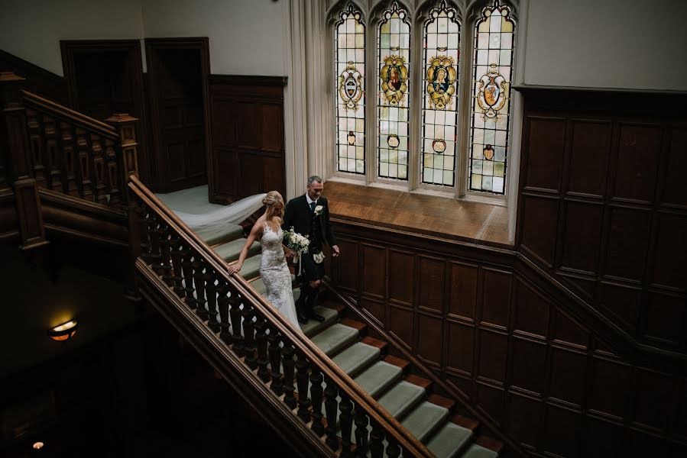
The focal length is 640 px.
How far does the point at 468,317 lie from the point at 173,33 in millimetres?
5770

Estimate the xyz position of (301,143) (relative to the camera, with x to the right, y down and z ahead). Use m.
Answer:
(-0.56, -1.15, 8.52)

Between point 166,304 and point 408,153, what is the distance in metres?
3.67

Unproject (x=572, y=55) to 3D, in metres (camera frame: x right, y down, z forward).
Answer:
(2.32, -1.76, 6.46)

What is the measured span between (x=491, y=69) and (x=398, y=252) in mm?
2465

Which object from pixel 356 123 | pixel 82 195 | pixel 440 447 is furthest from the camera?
pixel 356 123

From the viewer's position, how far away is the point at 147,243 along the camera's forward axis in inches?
254

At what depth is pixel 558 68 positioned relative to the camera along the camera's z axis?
6562 mm

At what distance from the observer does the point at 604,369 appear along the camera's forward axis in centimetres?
691

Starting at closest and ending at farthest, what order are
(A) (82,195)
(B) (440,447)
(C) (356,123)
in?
(A) (82,195)
(B) (440,447)
(C) (356,123)

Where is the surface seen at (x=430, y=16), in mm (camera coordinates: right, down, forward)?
(1057, -2583, 7738)

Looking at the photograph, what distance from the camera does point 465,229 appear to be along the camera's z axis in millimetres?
7512

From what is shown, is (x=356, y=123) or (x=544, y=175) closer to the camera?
(x=544, y=175)

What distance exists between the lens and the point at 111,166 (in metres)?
6.28

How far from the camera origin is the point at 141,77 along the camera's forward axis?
950 cm

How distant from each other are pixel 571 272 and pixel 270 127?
4298 millimetres

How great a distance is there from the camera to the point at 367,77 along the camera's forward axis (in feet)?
27.5

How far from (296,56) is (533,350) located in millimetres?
4680

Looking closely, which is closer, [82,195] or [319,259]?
[82,195]

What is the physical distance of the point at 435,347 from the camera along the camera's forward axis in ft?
26.3

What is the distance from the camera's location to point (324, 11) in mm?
8375

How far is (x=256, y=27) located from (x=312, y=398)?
5.04 m
